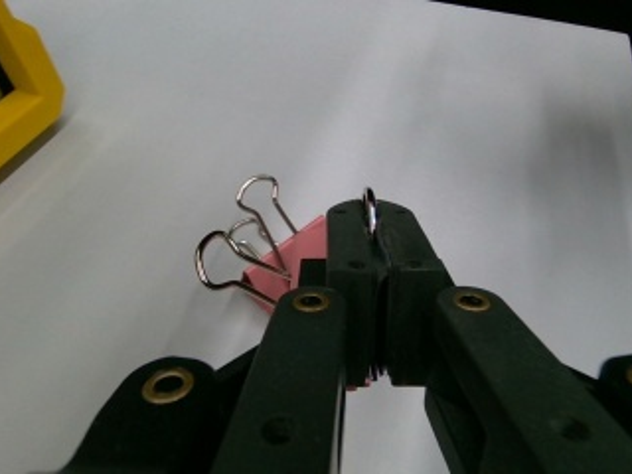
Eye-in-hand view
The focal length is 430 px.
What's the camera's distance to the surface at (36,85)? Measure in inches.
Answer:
The depth is 8.5in.
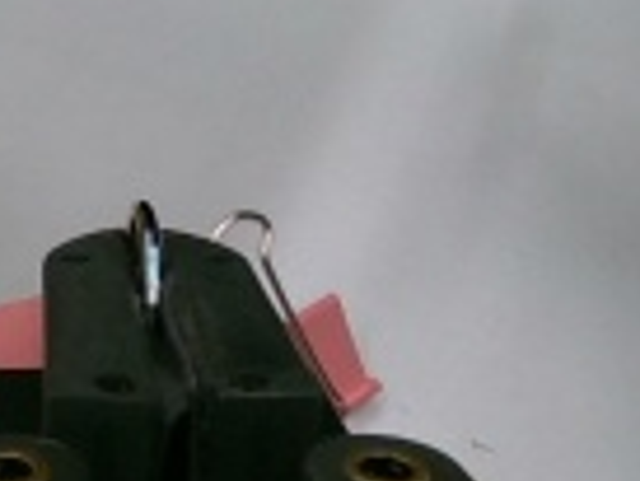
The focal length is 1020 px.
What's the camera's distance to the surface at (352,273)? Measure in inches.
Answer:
The depth is 11.3in.
